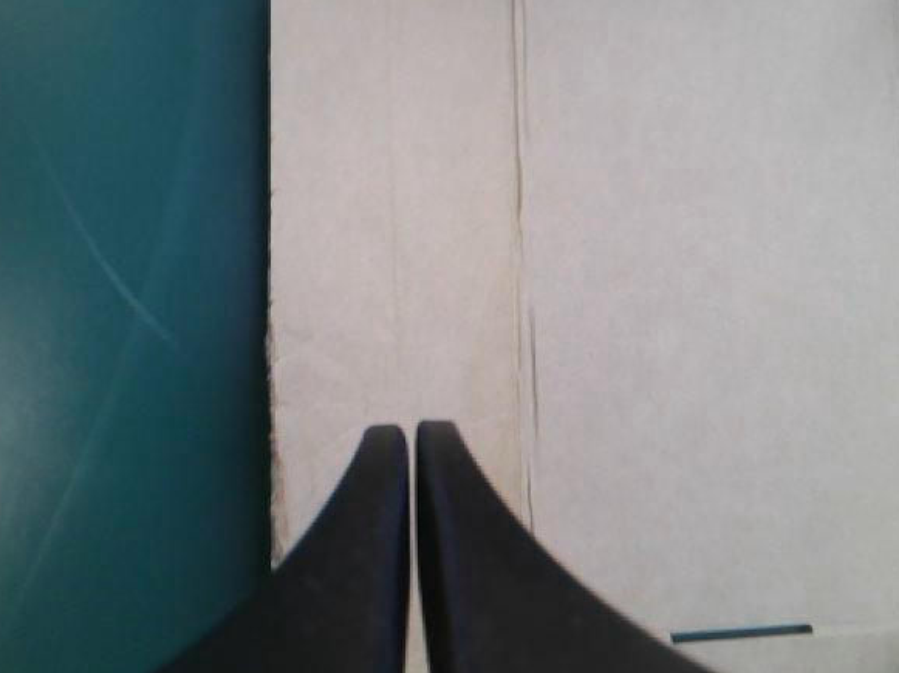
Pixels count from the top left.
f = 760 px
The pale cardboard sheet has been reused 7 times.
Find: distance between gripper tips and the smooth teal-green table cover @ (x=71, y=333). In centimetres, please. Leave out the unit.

18.7

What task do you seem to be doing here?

Unclear, possibly handling or folding cardboard

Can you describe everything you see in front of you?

A pale sheet of what looks like cardboard, with vertical crease lines and a narrow slot near the bottom right, covers most of the view. To its left is a smooth teal surface with a few light streaks. My two dark gripper fingers reach in from the bottom, with their tips close together.

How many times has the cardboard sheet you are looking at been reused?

7 times

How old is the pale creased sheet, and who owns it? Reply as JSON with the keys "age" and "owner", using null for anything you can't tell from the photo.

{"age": null, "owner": null}

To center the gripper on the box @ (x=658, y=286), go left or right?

right

